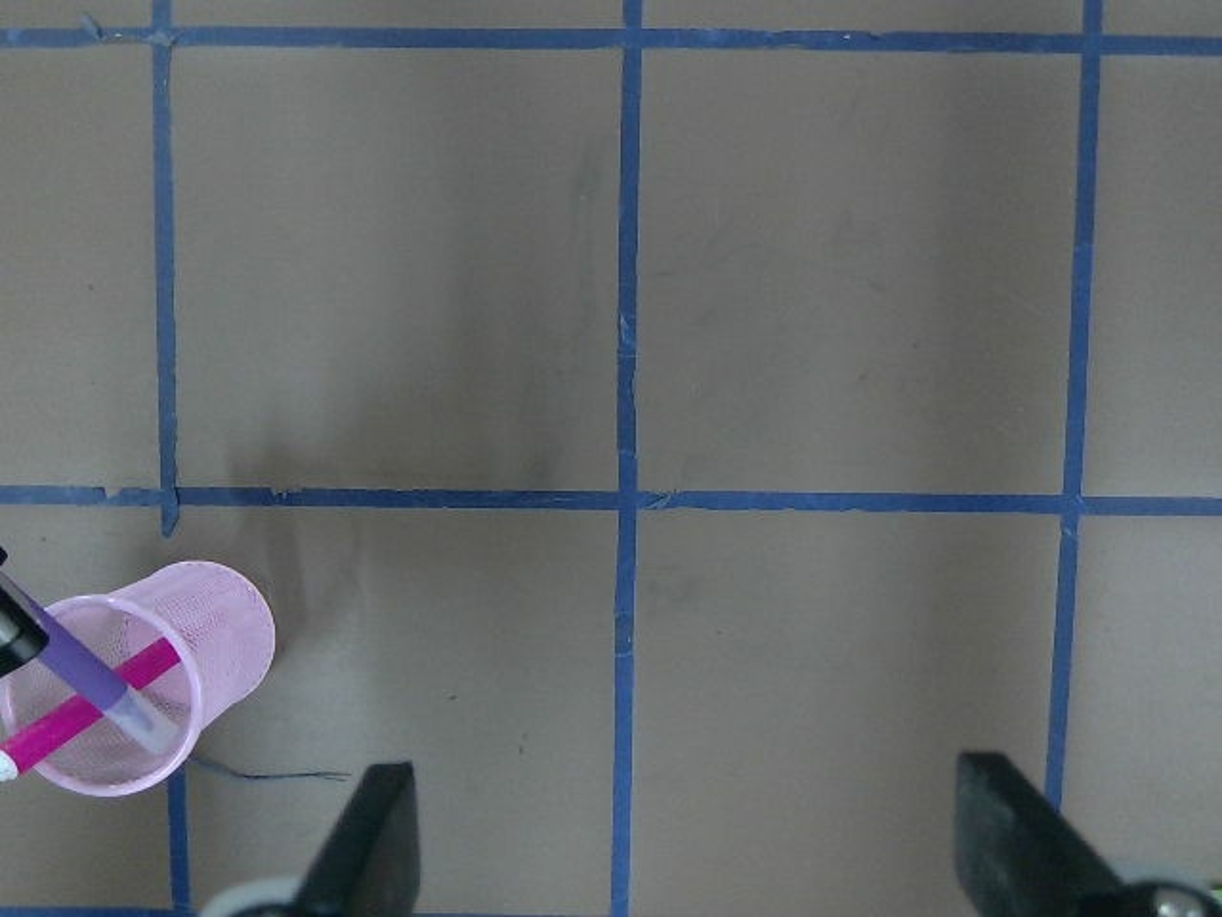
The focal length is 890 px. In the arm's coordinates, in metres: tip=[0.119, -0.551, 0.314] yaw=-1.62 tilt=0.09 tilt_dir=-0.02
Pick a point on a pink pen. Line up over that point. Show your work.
Pink pen: pixel (23, 749)
Spot straight below the gripper: (641, 554)
Error right in the picture ~ -0.259 m
Error up in the picture ~ -0.060 m
Picture right, in the arm's axes = (cos(yaw), sin(yaw)) = (cos(-1.62), sin(-1.62)) = (-0.049, -0.999)
Picture up, in the arm's axes = (-sin(yaw), cos(yaw)) = (0.999, -0.049)
Move = error right * picture right + error up * picture up = -0.259 * (-0.049, -0.999) + (-0.060) * (0.999, -0.049) = (-0.047, 0.262) m
Goal = tip + move = (0.119, -0.551) + (-0.047, 0.262) = (0.072, -0.289) m
Length of the move = sqrt((-0.047)**2 + 0.262**2) = 0.266 m
Lined up already (within 0.02 m)? 0.266 >= 0.02, so no
